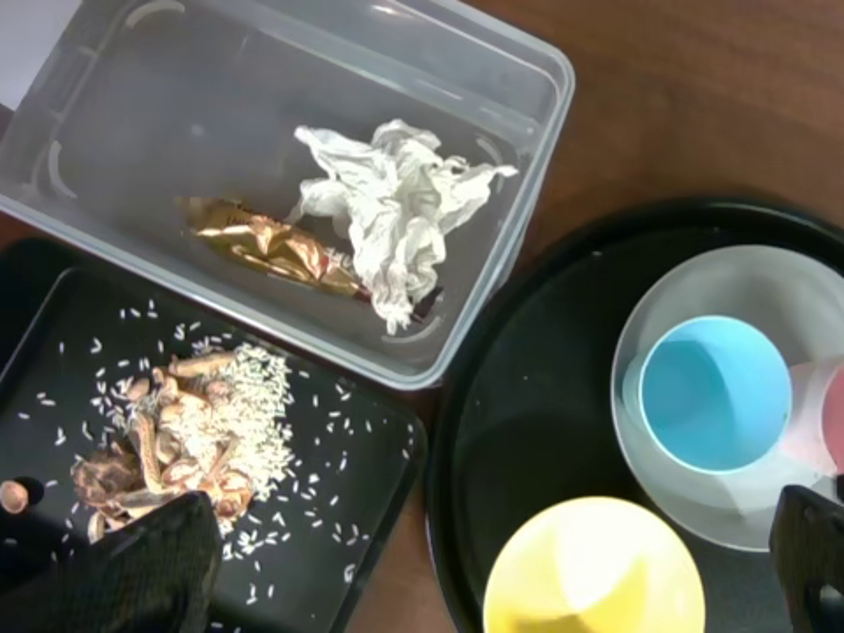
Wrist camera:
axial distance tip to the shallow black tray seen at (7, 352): 23 cm
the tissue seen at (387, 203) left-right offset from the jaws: 7 cm to the left
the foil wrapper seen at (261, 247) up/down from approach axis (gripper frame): 4 cm down
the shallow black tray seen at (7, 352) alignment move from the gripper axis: 30 cm to the left and 10 cm down
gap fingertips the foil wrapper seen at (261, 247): 29 cm
